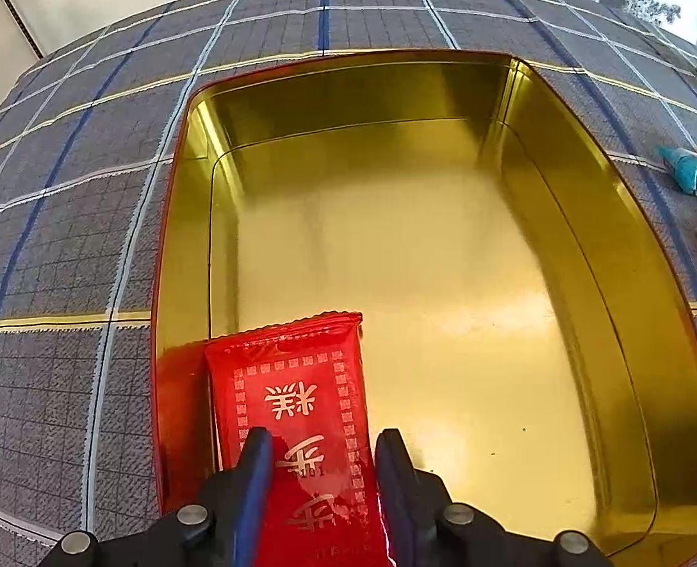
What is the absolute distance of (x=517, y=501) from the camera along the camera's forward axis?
0.398ft

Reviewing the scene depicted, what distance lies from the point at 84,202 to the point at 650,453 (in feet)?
1.100

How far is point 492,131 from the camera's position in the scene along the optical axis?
213 mm

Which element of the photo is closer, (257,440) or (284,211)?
(257,440)

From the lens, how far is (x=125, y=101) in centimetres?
26.9

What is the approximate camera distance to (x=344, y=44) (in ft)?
0.907

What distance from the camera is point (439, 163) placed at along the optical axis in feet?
0.661

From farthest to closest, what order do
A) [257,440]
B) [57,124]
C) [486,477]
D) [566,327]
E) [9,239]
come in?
1. [57,124]
2. [9,239]
3. [566,327]
4. [486,477]
5. [257,440]

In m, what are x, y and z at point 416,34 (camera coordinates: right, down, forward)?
(0.060, -0.214, 0.285)

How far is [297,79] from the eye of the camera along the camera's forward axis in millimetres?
180

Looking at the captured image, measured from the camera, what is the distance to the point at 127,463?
131 millimetres

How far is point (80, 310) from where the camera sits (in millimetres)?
170

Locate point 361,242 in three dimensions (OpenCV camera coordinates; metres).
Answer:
(0.006, -0.018, 0.178)

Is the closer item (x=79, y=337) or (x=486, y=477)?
(x=486, y=477)

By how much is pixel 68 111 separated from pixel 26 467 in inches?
12.58

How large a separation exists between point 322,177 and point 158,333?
0.404 feet

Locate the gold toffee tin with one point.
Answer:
[664,315]

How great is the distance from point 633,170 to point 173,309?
27.1 centimetres

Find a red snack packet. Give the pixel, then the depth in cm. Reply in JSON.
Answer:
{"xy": [302, 411], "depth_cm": 12.7}
